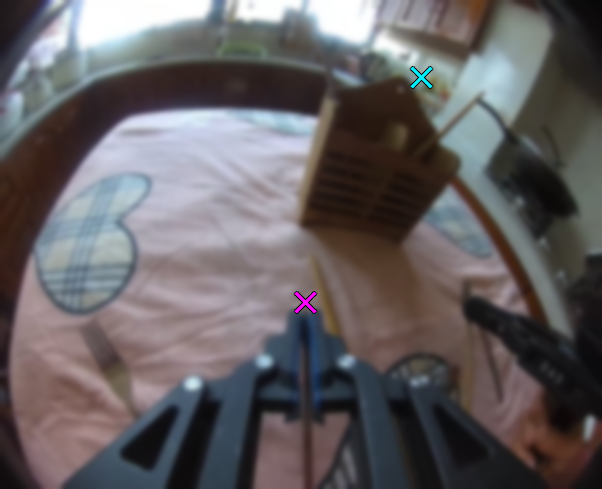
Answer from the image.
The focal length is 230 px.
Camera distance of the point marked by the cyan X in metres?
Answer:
1.109 m
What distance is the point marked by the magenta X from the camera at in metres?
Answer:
0.208 m
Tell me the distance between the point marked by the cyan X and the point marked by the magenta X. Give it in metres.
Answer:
1.781 m
